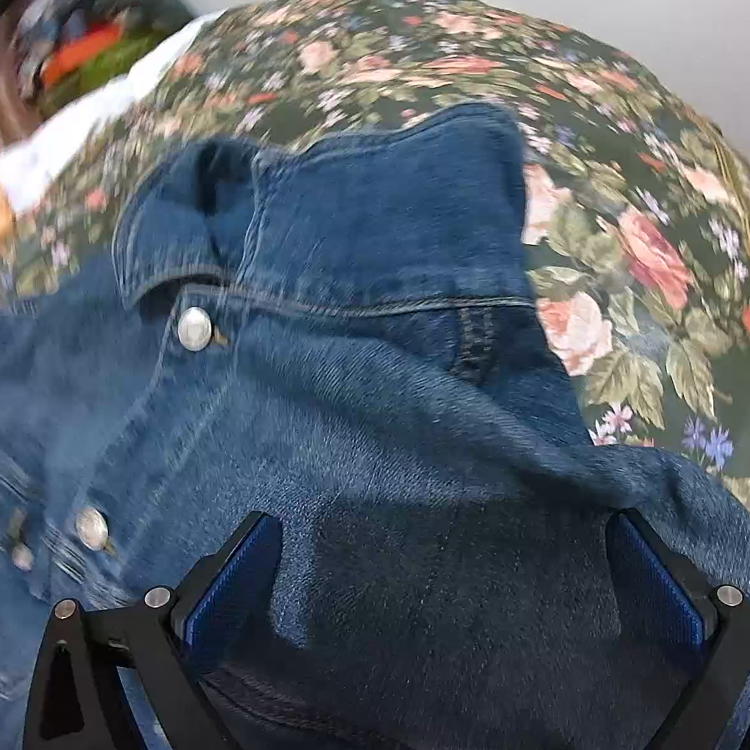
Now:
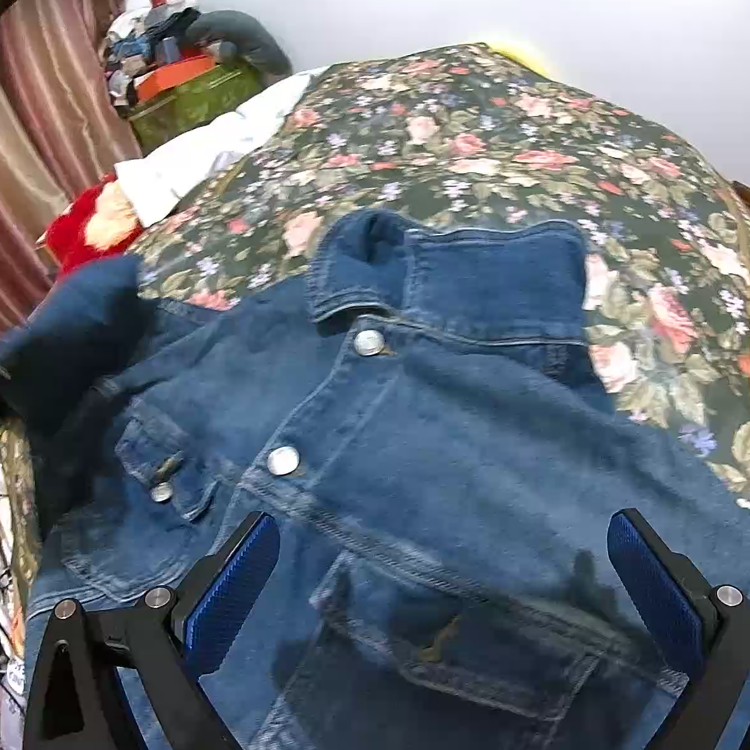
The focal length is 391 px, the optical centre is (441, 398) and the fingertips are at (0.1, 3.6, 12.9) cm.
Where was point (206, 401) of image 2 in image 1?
[39, 429]
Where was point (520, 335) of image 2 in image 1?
[411, 294]
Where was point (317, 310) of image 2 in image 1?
[128, 288]
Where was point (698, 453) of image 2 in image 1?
[710, 464]
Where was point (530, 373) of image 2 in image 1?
[417, 367]
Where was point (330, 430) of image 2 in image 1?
[141, 478]
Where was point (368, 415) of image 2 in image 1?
[188, 451]
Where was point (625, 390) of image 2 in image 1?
[596, 371]
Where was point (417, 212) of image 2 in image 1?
[281, 136]
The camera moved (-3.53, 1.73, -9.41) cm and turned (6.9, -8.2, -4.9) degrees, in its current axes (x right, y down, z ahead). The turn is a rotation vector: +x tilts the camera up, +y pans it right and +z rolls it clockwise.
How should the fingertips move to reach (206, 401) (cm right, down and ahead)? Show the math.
Match in image 1: (39, 429)
Lens distortion: too large to triangulate
Estimated depth ~ 25.1 cm
Right of the camera ~ -17.4 cm
Down from the camera ~ 0.2 cm
From the fingertips = (right, down, depth) - fingertips = (-17.4, 0.2, 25.1) - (0.1, 3.6, 12.9) = (-17.5, -3.4, 12.2) cm
Would the fingertips close on that exact spot? no
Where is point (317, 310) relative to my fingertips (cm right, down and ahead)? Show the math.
Match in image 1: (128, 288)
Lens distortion: too large to triangulate
Estimated depth ~ 25.2 cm
Right of the camera ~ -8.4 cm
Down from the camera ~ -5.9 cm
From the fingertips = (right, down, depth) - fingertips = (-8.4, -5.9, 25.2) - (0.1, 3.6, 12.9) = (-8.5, -9.5, 12.3) cm
Would the fingertips close on that exact spot? no
